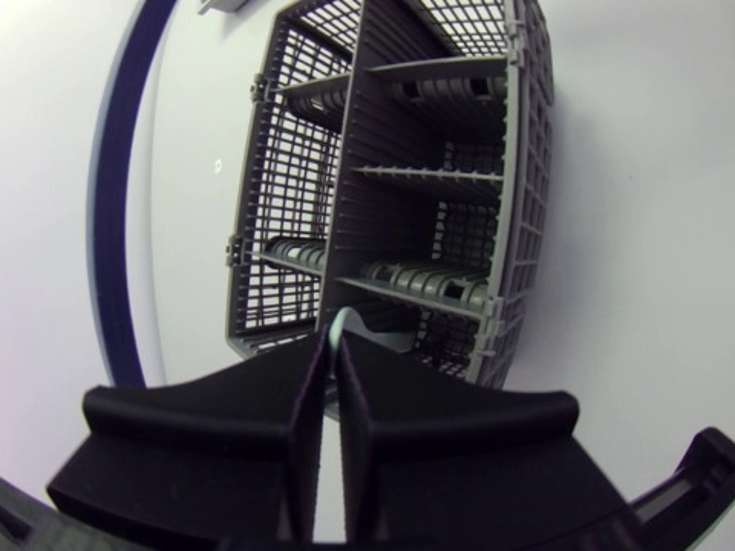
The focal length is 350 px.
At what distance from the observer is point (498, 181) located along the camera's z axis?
11.5 centimetres

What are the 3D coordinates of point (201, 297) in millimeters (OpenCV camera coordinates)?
(-229, 34, 443)

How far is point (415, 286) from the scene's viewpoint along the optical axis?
0.15 m

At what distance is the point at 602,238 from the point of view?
0.590ft

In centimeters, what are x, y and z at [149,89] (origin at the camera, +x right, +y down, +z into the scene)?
(-47.6, -40.8, 57.4)

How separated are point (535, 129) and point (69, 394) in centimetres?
67.7

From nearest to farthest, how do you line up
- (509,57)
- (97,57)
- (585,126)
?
(509,57) → (585,126) → (97,57)

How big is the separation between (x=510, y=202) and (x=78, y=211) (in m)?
0.66

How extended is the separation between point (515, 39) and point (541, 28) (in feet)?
0.19

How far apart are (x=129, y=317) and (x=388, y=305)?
14.4 cm

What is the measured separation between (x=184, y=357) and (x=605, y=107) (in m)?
0.60

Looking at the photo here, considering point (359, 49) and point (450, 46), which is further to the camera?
point (450, 46)

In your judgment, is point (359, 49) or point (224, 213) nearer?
point (359, 49)

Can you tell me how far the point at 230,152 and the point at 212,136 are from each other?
64 millimetres

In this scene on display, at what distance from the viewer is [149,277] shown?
1.834 feet

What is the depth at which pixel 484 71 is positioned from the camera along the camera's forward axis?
12.2 cm

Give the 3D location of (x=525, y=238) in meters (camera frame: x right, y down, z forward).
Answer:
(0.063, -0.014, 0.127)

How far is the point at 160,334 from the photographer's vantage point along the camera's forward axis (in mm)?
543

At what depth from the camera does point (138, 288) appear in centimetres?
53.9

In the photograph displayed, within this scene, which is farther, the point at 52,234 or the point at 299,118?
the point at 52,234

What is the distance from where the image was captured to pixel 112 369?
0.07 metres

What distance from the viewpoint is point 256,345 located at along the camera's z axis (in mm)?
201

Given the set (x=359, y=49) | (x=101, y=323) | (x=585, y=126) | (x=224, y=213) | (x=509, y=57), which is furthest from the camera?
(x=224, y=213)
